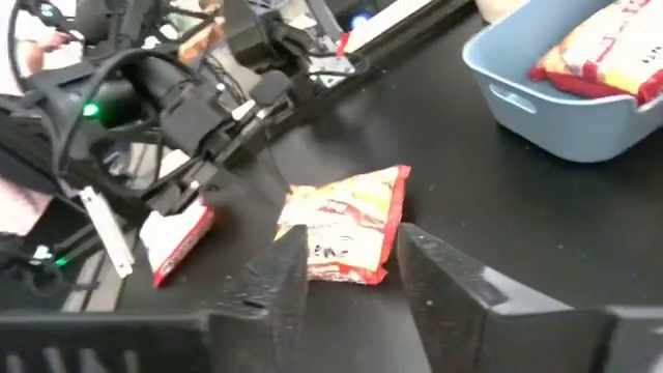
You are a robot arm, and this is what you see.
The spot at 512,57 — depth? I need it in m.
Close to 0.323 m.
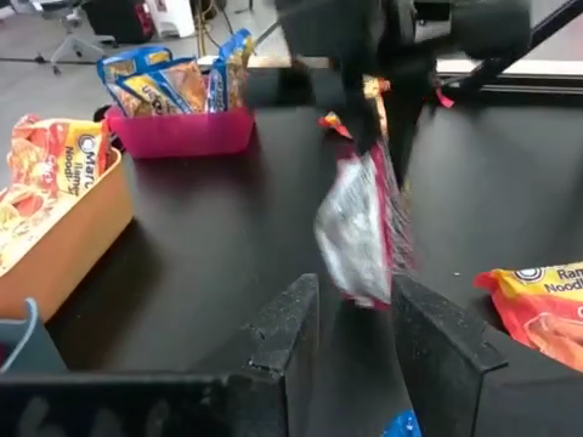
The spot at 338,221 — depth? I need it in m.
Close to 0.266 m.
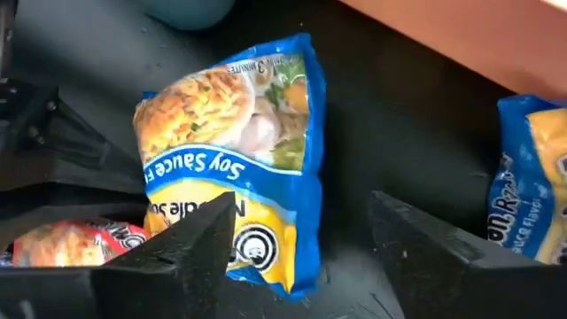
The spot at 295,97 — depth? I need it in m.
Close to 0.138 m.
